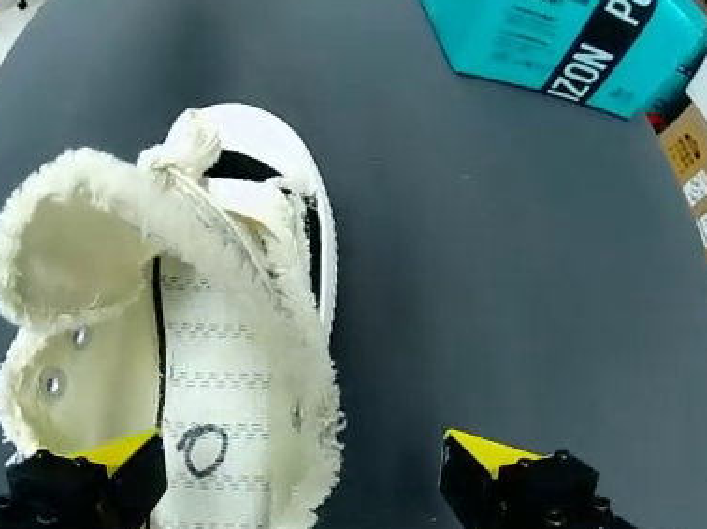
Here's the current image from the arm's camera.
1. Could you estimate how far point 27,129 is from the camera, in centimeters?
21.0 centimeters.
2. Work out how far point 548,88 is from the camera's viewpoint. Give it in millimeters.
305 millimeters.
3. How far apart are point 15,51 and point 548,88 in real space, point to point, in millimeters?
518 millimeters.
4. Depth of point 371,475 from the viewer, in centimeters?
17.5 centimeters.
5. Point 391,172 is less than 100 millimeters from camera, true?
No.
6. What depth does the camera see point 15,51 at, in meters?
0.241 meters.
